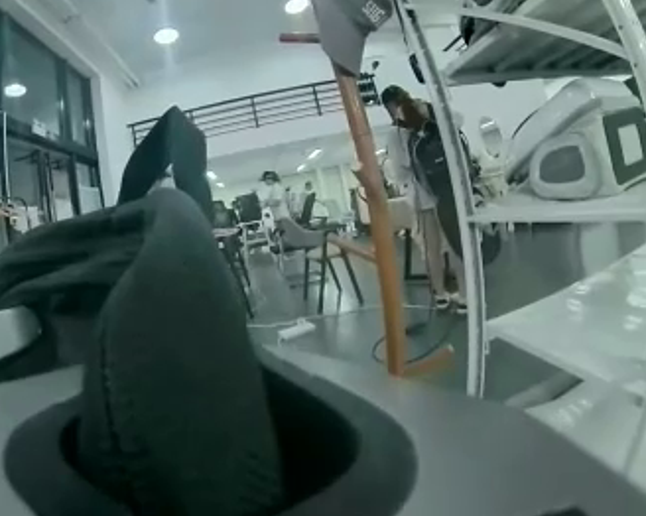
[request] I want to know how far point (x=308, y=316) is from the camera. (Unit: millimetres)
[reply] Approximately 2321 mm.
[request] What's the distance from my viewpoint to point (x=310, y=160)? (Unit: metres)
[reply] Approximately 5.848 m.
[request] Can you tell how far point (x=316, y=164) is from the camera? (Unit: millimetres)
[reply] Approximately 5888 mm.
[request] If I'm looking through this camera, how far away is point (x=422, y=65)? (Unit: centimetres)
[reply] Approximately 81.4 cm.
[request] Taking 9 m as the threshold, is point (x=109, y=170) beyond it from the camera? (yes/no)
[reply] No.
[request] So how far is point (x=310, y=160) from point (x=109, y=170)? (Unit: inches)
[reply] Approximately 155.4 in.
